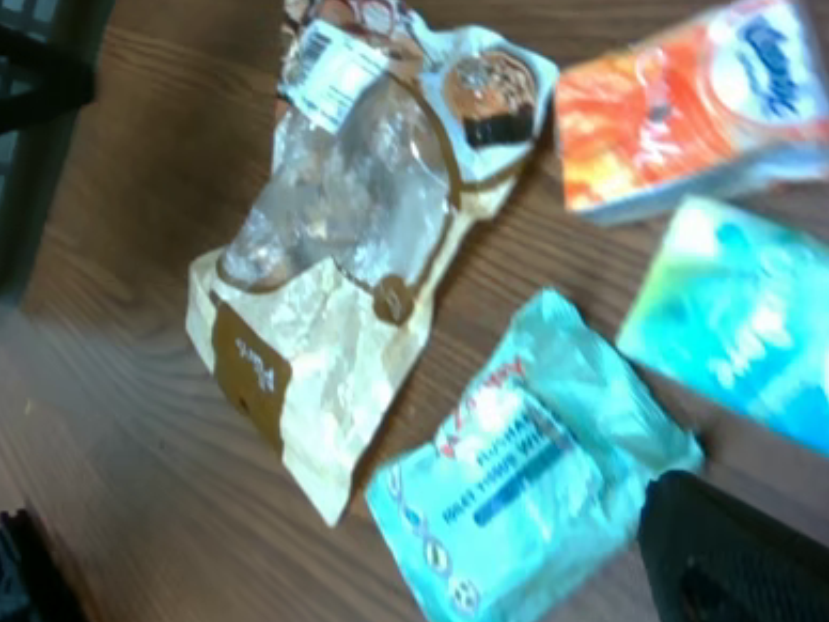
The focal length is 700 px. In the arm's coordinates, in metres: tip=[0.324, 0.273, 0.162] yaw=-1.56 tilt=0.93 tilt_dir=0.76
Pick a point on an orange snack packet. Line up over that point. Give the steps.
Orange snack packet: pixel (697, 114)
Spot straight below the gripper: (669, 442)
Gap right in the image ≈ 0.021 m
Gap up in the image ≈ 0.093 m
Image right, in the arm's axes = (cos(yaw), sin(yaw)) = (cos(-1.56), sin(-1.56)) = (0.011, -1.000)
Image up, in the arm's axes = (-sin(yaw), cos(yaw)) = (1.000, 0.011)
Move = gap right × image right + gap up × image up = 0.021 × (0.011, -1.000) + 0.093 × (1.000, 0.011) = (0.093, -0.020) m
Goal = tip + move = (0.324, 0.273) + (0.093, -0.020) = (0.417, 0.253) m
Distance to move = √(0.093² + (-0.020)²) = 0.095 m
Lined up already (within 0.02 m)? 0.095 ≥ 0.02, so no
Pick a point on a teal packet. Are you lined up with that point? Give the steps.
Teal packet: pixel (507, 505)
Spot straight below the gripper: (669, 442)
Gap right in the image ≈ -0.047 m
Gap up in the image ≈ -0.021 m
Image right, in the arm's axes = (cos(yaw), sin(yaw)) = (cos(-1.56), sin(-1.56)) = (0.011, -1.000)
Image up, in the arm's axes = (-sin(yaw), cos(yaw)) = (1.000, 0.011)
Move = gap right × image right + gap up × image up = -0.047 × (0.011, -1.000) + (-0.021) × (1.000, 0.011) = (-0.022, 0.047) m
Goal = tip + move = (0.324, 0.273) + (-0.022, 0.047) = (0.302, 0.320) m
Distance to move = √((-0.022)² + 0.047²) = 0.052 m
Lined up (within 0.02 m)? 0.052 ≥ 0.02, so no
